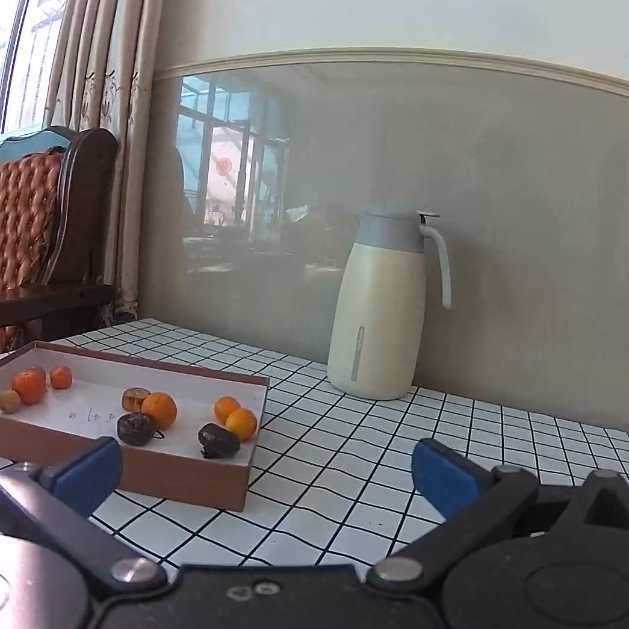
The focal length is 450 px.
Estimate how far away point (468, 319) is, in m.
0.673
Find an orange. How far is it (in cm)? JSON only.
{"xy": [160, 406], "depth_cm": 46.6}
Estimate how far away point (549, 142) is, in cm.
55.9
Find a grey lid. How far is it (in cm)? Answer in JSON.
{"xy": [381, 230], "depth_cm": 59.0}
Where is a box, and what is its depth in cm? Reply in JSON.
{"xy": [213, 480], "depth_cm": 35.3}
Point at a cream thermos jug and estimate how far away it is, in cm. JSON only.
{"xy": [377, 325], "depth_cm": 60.3}
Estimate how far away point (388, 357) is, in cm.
61.1
